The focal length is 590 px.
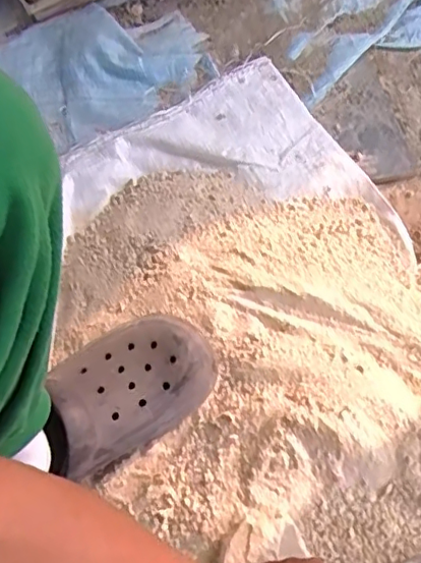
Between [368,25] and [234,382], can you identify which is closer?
[234,382]

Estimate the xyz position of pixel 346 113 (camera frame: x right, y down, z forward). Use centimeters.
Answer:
(19.4, -24.0, 83.8)

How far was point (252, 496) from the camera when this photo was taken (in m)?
0.583

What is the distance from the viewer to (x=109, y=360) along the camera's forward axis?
576 millimetres

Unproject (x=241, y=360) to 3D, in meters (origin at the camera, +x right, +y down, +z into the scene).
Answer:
(0.031, 0.080, 0.620)

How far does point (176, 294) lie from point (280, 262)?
0.126m

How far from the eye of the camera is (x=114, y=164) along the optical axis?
2.491 ft

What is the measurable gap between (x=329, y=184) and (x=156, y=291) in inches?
11.31

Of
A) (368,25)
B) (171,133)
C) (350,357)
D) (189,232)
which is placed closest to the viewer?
(350,357)

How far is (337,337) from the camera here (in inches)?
25.24

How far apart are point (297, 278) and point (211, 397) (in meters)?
0.163

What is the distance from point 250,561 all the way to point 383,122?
1.964 feet

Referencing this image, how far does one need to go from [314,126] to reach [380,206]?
0.470ft

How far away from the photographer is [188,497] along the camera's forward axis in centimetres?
59.4

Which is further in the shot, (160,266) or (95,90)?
(95,90)

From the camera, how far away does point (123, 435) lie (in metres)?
0.555

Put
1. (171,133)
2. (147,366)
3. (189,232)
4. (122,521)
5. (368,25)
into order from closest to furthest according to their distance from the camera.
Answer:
(122,521)
(147,366)
(189,232)
(171,133)
(368,25)

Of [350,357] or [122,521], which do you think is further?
[350,357]

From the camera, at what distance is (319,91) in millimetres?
842

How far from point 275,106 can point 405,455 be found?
1.552ft

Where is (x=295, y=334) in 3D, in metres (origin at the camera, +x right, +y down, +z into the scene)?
(0.089, 0.055, 0.635)

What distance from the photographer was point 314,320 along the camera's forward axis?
0.650m

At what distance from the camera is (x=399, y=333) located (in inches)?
25.90
